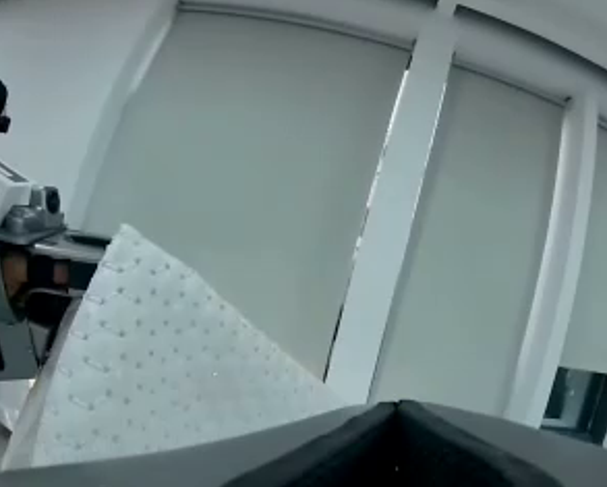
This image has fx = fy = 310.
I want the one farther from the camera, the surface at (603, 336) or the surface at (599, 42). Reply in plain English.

The surface at (603, 336) is the farther one.

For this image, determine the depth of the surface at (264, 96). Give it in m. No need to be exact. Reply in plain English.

It's 1.6 m away.

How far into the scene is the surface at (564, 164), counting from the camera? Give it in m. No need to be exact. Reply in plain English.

The surface at (564, 164) sits about 1.3 m away.

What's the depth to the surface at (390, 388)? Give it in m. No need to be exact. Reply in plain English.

That's 1.4 m.

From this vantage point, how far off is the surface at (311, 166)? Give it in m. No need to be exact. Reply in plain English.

Depth: 1.6 m.

